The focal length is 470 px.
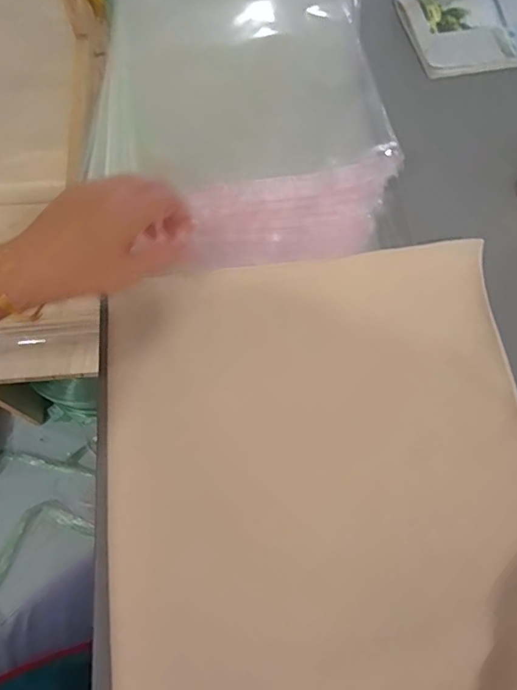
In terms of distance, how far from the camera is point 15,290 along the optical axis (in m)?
0.333

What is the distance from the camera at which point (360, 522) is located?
14.68 inches

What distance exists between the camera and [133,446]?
0.381m

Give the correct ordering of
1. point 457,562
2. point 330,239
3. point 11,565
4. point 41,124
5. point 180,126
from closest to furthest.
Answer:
point 457,562, point 330,239, point 180,126, point 41,124, point 11,565

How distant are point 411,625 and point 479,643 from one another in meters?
0.047

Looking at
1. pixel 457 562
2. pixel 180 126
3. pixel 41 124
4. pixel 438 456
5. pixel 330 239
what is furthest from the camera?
pixel 41 124

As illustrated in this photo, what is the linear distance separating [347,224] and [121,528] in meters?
0.331

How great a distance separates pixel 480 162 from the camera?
0.526 m

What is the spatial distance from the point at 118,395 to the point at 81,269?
0.365 feet

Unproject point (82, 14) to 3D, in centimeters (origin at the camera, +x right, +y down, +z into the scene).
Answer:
(-20.1, -37.7, 56.1)

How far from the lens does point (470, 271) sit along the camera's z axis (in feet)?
1.421

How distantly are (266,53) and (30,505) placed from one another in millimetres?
968

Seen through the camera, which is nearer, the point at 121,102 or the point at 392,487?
the point at 392,487

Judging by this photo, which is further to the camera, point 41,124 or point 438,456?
point 41,124

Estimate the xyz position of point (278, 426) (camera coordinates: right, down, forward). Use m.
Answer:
(0.017, 0.069, 0.396)

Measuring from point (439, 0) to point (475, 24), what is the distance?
0.055m

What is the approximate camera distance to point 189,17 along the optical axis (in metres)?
0.596

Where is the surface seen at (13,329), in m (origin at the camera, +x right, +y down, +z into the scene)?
(-0.389, -0.023, 0.778)

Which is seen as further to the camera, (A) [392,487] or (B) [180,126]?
(B) [180,126]

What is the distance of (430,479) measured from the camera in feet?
1.254

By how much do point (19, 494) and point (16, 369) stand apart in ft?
1.223

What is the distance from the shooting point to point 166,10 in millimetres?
603

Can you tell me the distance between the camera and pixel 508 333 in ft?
1.689
